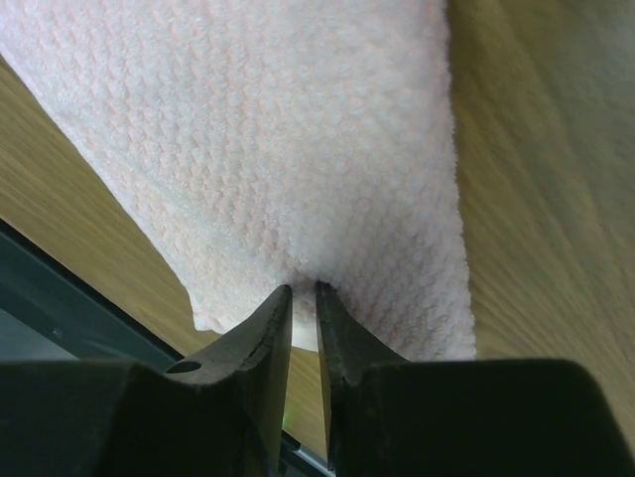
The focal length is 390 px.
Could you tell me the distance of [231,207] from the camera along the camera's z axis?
0.125m

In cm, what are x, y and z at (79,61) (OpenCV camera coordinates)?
(-6.3, -4.7, 10.2)

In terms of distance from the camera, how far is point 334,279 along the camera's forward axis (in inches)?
5.35

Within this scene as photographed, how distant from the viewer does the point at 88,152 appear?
12.6cm

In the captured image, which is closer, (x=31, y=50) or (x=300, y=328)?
(x=31, y=50)

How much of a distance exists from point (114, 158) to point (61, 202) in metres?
0.049

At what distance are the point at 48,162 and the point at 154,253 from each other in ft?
0.160

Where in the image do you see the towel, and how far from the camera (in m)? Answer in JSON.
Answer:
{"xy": [298, 129], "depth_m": 0.102}

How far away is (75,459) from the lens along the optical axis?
0.029m

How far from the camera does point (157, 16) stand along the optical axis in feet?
0.294

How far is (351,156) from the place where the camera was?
0.337 ft

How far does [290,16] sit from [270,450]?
9.5cm

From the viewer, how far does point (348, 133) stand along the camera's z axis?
0.098m

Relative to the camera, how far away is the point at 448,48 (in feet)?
0.247

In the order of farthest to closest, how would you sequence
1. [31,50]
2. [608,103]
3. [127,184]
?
[127,184]
[31,50]
[608,103]

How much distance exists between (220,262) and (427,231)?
0.079m

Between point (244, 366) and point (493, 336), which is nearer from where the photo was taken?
point (244, 366)

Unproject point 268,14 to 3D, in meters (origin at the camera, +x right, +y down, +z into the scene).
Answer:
(-0.011, -0.049, 0.084)
